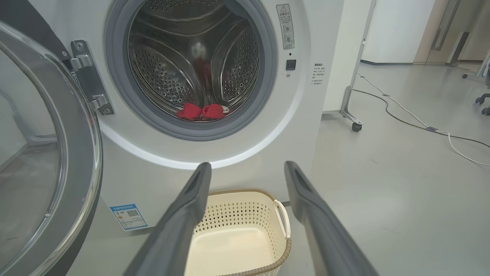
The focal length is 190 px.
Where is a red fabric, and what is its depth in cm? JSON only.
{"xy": [213, 109], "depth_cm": 46.5}
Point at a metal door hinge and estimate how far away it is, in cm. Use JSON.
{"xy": [80, 64], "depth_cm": 29.5}
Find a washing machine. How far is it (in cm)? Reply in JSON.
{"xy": [204, 47], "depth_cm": 58.5}
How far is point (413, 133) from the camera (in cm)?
101.5
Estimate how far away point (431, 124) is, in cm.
112.1
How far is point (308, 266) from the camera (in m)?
0.447
